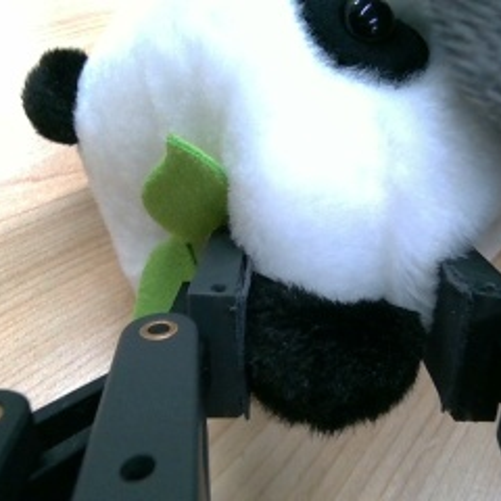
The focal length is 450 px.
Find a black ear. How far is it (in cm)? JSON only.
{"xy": [51, 82], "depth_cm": 12.6}
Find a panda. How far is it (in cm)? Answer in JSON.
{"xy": [383, 182], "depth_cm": 9.0}
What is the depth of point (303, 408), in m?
0.081
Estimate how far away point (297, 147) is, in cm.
8.8
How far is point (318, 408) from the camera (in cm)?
8.1
